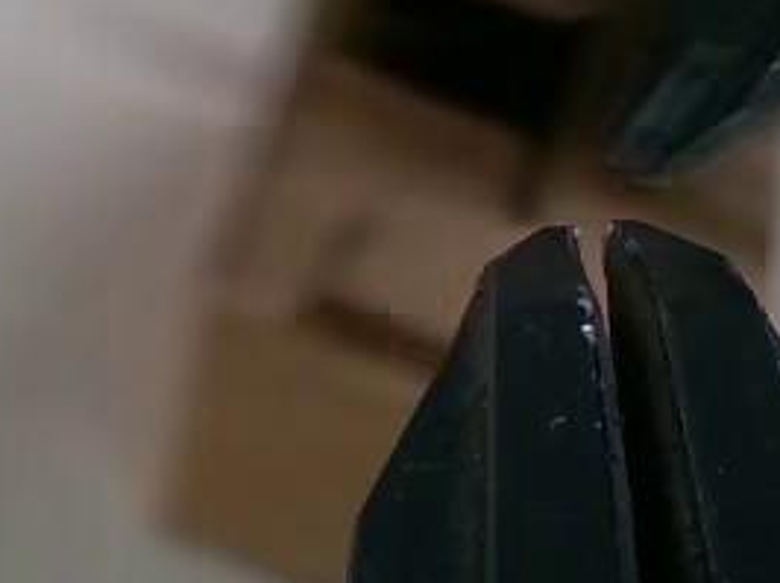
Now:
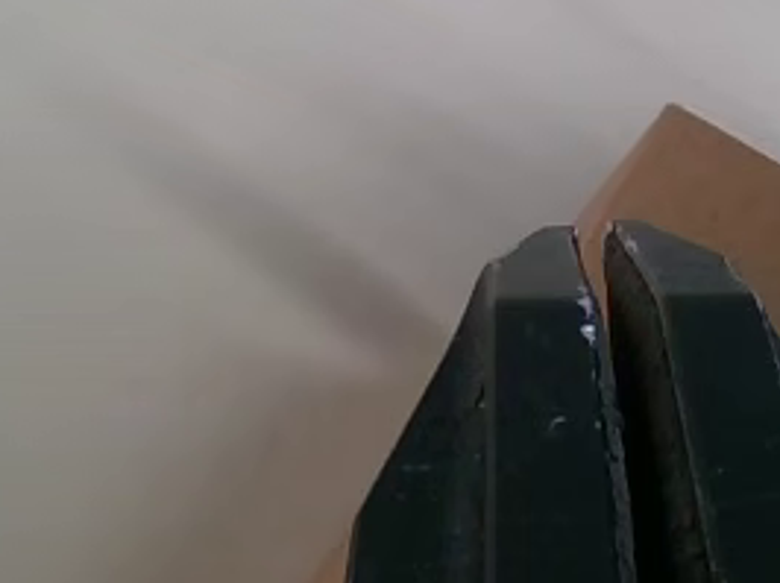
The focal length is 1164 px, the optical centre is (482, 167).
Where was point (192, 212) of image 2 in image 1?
[136, 48]
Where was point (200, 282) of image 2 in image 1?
[157, 102]
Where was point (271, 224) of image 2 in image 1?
[203, 43]
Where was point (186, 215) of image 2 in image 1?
[132, 51]
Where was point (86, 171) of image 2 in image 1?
[43, 34]
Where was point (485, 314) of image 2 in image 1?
on the gripper
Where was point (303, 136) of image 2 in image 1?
out of view
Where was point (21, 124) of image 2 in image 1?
out of view
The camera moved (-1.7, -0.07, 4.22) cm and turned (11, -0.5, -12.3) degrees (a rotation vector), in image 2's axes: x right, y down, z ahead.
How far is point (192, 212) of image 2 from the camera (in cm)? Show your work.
In image 1: (136, 48)
Lens distortion: small
Without the rotation = (136, 48) rotated by (-11, 0.5, 12.3) degrees = (159, 201)
Parallax in x = 159 − 192 = -33 px
Pixels from centre = 159 − 482 = -323 px
Depth = (focal length × move right − pixels from centre × move ahead) / parallax = (1164 × (-1.7) − (-323) × 4.22) / (-33) = (-1978.8 − (-1363.06)) / (-33) = -615.74 / (-33) = 18.7 cm
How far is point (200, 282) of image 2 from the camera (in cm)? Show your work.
In image 1: (157, 102)
Lens distortion: small
Without the rotation = (157, 102) rotated by (-11, 0.5, 12.3) degrees = (165, 258)
Parallax in x = 165 − 200 = -35 px
Pixels from centre = 165 − 482 = -317 px
Depth = (focal length × move right − pixels from centre × move ahead) / parallax = (1164 × (-1.7) − (-317) × 4.22) / (-35) = (-1978.8 − (-1337.74)) / (-35) = -641.06 / (-35) = 18.3 cm
